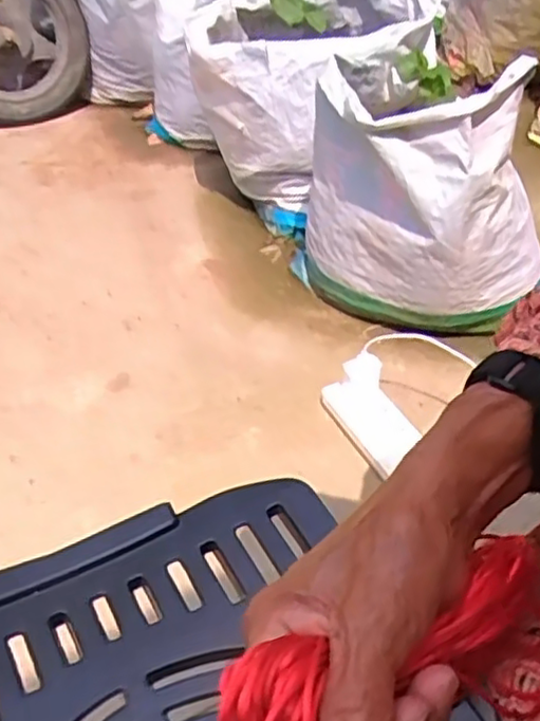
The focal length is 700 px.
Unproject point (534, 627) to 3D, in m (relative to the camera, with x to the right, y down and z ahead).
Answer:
(0.124, 0.125, 0.315)

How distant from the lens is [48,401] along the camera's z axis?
111.4 centimetres

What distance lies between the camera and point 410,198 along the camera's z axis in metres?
0.969

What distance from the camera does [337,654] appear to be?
9.48 inches

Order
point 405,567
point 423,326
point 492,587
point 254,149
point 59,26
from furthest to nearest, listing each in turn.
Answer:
point 59,26 → point 254,149 → point 423,326 → point 492,587 → point 405,567

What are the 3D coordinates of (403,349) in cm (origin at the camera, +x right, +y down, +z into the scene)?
(21.9, -1.8, 113.1)

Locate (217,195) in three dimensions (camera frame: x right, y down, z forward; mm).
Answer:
(-115, -370, 1595)

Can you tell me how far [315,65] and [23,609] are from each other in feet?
3.591

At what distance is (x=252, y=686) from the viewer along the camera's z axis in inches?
9.02

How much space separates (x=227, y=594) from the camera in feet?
1.128

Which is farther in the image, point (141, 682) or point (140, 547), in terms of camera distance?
point (140, 547)

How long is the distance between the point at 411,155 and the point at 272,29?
1.885ft

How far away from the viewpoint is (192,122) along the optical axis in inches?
69.94

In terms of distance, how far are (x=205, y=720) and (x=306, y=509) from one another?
0.368 ft

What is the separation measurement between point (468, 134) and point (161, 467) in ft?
2.010

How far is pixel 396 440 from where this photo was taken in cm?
100.9

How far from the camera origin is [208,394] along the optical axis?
1110 millimetres

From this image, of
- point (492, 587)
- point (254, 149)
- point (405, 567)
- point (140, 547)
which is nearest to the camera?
point (405, 567)

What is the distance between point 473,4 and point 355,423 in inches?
56.16

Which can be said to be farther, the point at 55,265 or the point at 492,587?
the point at 55,265

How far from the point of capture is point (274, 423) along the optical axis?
1.075 metres

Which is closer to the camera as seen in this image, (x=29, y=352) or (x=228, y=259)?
(x=29, y=352)

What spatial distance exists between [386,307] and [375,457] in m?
0.297
